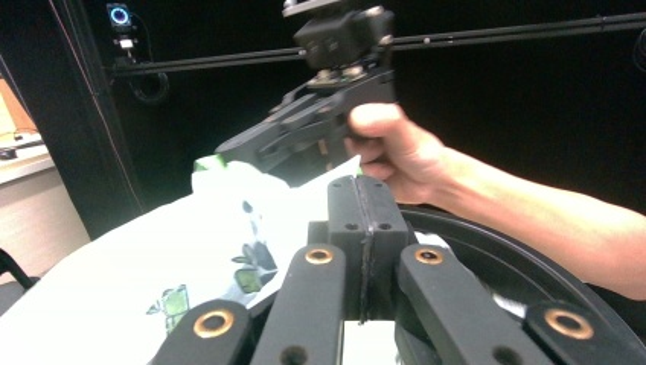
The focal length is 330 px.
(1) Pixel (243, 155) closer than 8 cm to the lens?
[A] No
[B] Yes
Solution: A
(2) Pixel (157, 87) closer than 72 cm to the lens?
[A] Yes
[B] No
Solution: B
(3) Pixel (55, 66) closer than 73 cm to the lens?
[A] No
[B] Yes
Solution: A
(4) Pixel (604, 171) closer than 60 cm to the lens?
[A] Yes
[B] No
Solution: B
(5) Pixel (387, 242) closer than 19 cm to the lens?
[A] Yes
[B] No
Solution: A
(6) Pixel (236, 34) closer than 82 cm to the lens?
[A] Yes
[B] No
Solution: B
